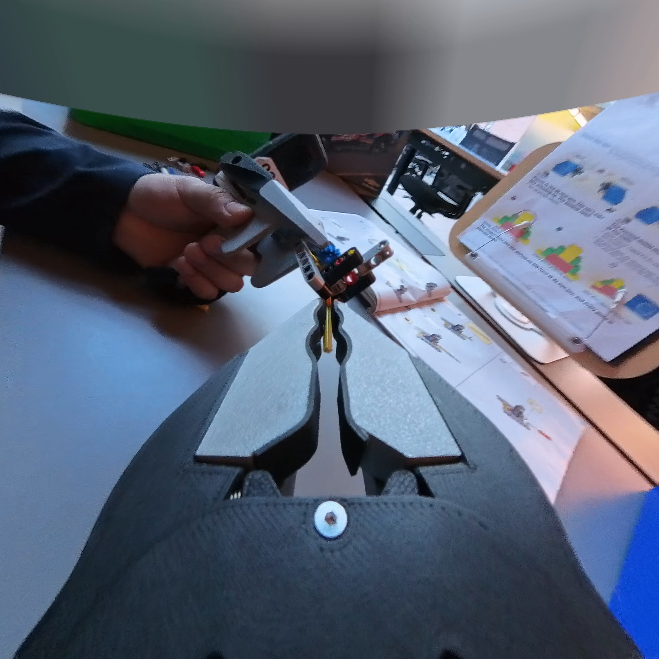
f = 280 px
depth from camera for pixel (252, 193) 19.4 centimeters from the camera.
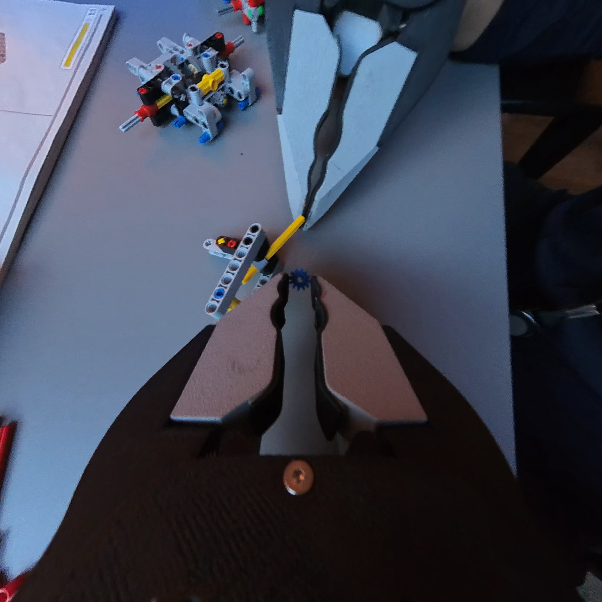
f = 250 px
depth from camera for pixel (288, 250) 17.7 centimeters from the camera.
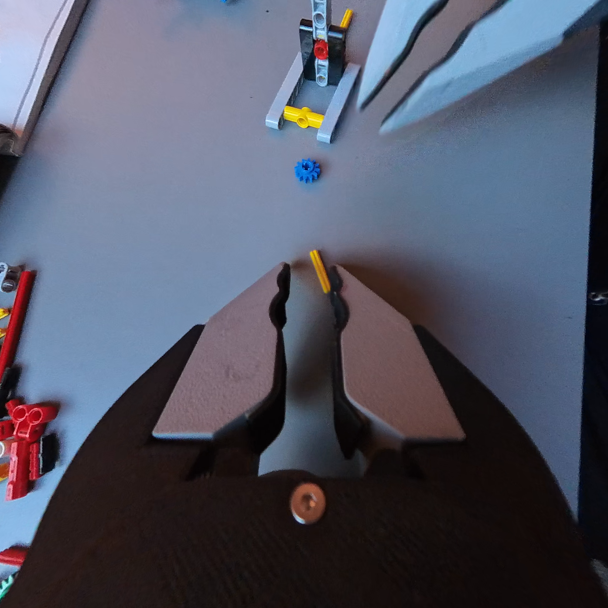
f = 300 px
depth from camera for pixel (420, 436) 6.4 centimeters from the camera.
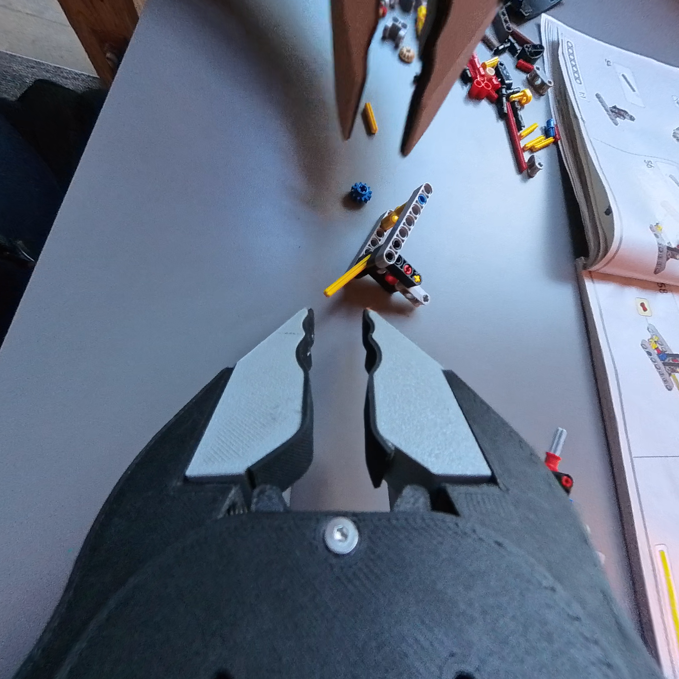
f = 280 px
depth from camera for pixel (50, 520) 12.0 centimeters from the camera.
